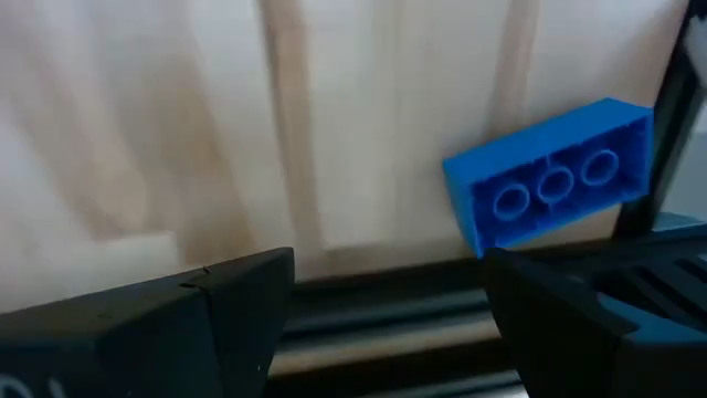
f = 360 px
| the blue block z distance from camera | 12 cm. |
| lateral gap to the blue block | 6 cm right. |
